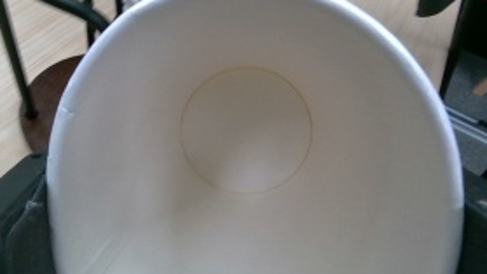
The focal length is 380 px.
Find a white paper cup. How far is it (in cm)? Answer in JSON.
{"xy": [250, 182], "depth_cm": 12.9}
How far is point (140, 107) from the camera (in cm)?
9.5
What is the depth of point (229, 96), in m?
0.120
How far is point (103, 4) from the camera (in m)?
0.345
